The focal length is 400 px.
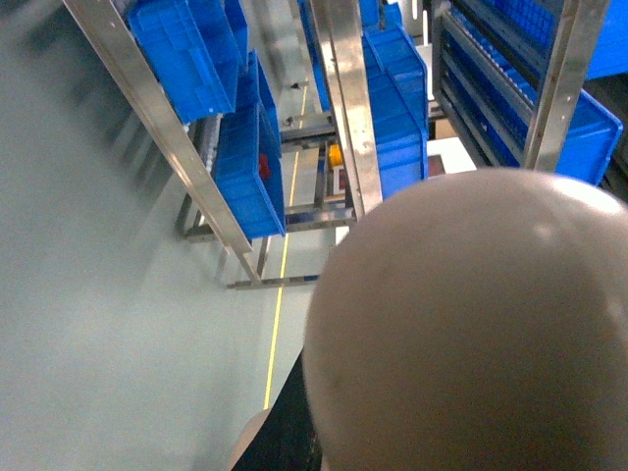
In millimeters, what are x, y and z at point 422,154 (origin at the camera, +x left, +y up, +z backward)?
(-305, 280, -1223)

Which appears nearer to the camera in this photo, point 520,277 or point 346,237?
point 520,277

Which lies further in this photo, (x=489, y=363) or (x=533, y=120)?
(x=533, y=120)

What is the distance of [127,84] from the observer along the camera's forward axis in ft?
3.393

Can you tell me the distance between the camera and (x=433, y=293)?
69mm

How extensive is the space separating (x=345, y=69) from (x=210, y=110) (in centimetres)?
43.3

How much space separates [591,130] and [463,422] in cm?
132.6

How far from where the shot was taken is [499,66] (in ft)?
4.556

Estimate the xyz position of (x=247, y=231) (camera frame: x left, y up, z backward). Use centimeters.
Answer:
(30.3, 5.3, -156.6)

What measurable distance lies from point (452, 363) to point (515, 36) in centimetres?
138.4

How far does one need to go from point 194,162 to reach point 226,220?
276 millimetres

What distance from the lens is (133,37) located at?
3.295ft

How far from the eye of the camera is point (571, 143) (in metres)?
1.133

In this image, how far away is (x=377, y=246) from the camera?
7.9 centimetres

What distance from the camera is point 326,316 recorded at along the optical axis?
0.080 metres

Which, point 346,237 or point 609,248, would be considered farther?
point 346,237

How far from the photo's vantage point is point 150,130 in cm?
114.4

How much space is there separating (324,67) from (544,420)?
1028 millimetres

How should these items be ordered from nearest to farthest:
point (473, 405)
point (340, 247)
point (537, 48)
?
point (473, 405) < point (340, 247) < point (537, 48)

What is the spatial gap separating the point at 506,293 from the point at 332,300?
0.033 meters

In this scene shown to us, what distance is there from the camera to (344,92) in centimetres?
104.0

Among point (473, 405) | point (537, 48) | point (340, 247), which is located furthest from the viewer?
point (537, 48)

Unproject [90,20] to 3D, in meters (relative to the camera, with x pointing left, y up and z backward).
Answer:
(0.545, 0.526, -0.914)
